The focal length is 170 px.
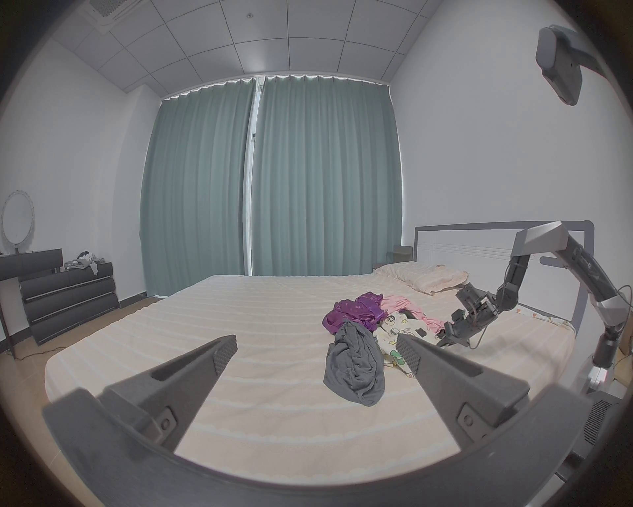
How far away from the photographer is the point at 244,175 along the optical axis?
5.449 feet

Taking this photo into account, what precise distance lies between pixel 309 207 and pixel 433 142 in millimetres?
1377

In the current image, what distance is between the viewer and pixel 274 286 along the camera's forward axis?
1.18m

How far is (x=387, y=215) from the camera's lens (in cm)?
187.0

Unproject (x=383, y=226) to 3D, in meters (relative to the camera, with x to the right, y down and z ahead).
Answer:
(0.790, -0.311, 1.890)

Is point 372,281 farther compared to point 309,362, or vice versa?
point 372,281

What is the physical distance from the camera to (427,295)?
89.3cm

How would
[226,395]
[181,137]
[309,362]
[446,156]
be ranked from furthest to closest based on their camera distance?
[181,137]
[446,156]
[309,362]
[226,395]

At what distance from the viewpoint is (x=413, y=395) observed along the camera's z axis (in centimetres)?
27.8

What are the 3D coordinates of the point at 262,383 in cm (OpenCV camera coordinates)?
(-12.6, 31.4, 33.8)

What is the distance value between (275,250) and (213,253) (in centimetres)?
70.9

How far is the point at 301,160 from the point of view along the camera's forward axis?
1.72 metres

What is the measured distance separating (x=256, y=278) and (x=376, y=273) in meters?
1.07

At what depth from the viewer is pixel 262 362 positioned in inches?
16.30

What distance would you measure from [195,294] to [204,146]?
5.760 feet

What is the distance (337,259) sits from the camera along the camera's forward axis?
186.7 centimetres

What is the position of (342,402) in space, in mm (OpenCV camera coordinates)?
(59, 319, 289)

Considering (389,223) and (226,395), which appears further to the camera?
(389,223)

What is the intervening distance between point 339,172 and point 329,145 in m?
0.34

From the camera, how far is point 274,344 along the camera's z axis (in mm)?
507

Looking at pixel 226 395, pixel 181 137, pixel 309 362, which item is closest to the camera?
pixel 226 395

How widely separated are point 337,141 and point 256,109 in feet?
3.45

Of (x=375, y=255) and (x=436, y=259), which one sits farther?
(x=375, y=255)
